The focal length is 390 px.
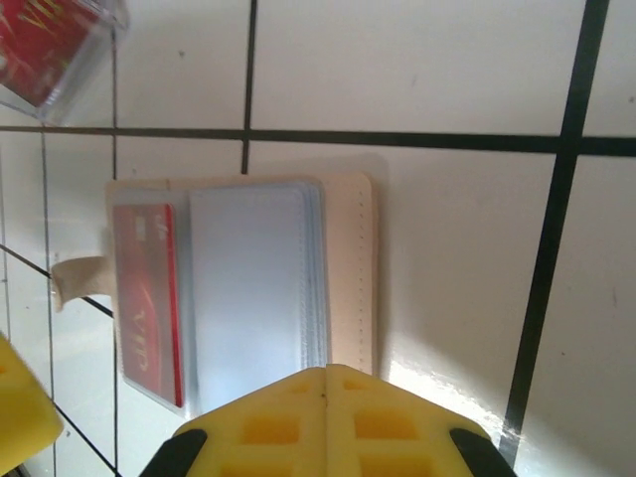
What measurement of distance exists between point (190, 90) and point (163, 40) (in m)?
0.030

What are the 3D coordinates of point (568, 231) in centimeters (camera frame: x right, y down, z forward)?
(5.3, -0.2, 8.3)

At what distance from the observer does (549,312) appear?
86 mm

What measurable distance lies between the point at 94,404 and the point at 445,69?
10.65 inches

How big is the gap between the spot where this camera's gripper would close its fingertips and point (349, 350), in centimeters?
2.3

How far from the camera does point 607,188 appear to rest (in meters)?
0.078

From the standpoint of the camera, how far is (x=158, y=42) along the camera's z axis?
0.551ft

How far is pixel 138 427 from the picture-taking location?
0.211m

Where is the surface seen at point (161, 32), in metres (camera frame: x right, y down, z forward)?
(-0.067, -0.090, 0.166)

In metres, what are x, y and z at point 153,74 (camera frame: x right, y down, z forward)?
(-0.073, -0.075, 0.173)

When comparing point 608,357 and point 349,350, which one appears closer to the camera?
point 608,357

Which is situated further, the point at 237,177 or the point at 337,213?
the point at 237,177

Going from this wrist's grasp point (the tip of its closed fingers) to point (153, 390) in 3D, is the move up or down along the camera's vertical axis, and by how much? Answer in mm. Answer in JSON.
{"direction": "down", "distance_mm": 34}

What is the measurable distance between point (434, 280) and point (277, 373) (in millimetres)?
61

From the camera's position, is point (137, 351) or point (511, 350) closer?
point (511, 350)

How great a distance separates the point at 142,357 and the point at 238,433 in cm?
14.1

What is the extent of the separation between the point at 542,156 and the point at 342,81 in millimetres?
58

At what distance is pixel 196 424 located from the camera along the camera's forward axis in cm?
6.6

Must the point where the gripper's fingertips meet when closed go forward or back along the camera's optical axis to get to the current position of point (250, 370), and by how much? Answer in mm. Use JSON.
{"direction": "forward", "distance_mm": 44}

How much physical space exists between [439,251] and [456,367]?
30 millimetres

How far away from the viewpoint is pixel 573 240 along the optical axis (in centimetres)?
8.2

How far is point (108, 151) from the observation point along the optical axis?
20.4 centimetres

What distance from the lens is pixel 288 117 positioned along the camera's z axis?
0.127m

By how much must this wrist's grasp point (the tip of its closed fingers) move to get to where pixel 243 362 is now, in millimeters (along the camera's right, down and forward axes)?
(-28, 8, 46)

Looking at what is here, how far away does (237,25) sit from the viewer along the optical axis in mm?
138

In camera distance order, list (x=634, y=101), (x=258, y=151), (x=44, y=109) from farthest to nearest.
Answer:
(x=44, y=109) > (x=258, y=151) > (x=634, y=101)

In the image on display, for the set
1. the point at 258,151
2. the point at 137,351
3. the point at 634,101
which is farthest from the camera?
the point at 137,351
